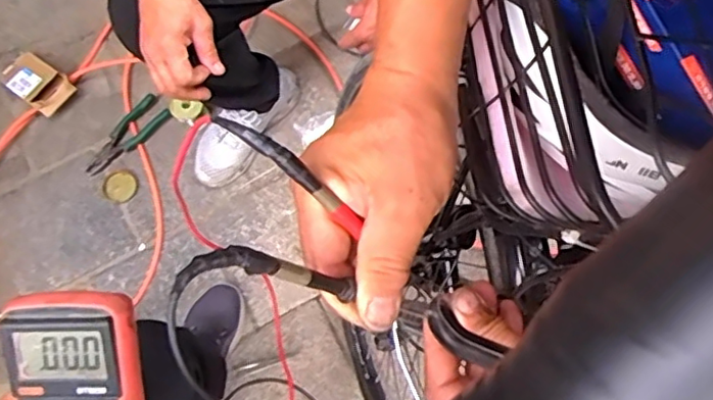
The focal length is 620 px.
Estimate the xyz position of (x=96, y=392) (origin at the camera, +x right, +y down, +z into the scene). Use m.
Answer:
(-0.171, 0.127, 0.407)

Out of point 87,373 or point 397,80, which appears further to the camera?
point 87,373

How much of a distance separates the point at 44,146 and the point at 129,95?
0.19 metres

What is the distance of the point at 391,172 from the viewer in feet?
1.03

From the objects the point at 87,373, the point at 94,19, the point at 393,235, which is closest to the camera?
the point at 393,235

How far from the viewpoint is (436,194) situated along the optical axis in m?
0.31

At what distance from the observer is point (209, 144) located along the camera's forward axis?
1.20 meters

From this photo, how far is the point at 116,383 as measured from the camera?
40.6 cm

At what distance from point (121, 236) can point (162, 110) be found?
267 mm

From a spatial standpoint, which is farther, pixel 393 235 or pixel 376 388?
pixel 376 388

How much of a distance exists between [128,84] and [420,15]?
108.2 cm

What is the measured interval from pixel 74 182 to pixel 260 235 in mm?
385

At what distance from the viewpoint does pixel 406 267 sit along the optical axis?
319mm

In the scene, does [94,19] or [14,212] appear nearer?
[14,212]

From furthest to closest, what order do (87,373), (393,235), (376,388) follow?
(376,388), (87,373), (393,235)

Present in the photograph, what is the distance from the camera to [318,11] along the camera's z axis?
1338mm

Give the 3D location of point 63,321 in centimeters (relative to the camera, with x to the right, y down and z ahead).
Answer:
(-19.0, 7.9, 40.2)

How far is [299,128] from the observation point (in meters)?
1.25

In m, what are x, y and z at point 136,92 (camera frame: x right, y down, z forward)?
(-0.454, -0.222, 1.276)

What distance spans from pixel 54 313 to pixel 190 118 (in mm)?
863

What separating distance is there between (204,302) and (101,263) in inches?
8.86

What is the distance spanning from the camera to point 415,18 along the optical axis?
320mm

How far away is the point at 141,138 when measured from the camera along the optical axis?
1224 mm
